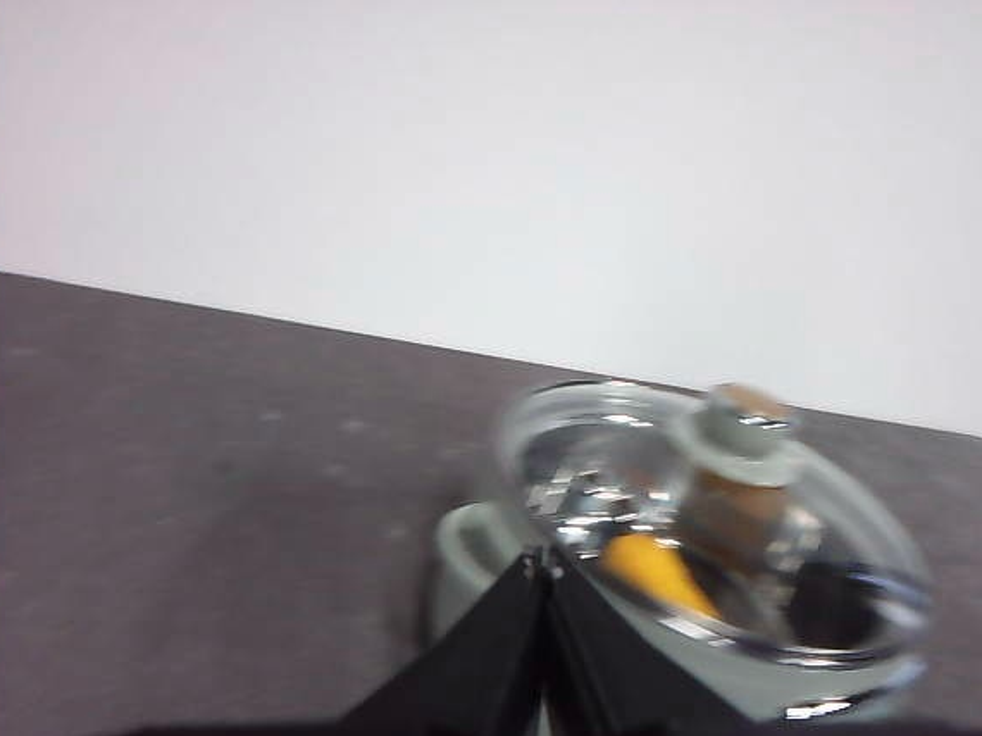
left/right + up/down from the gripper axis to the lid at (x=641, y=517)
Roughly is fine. Right: 6 cm, then down: 17 cm.
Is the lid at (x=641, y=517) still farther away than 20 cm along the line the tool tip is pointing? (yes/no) Yes.
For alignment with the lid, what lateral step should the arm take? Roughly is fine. Right: 6 cm.
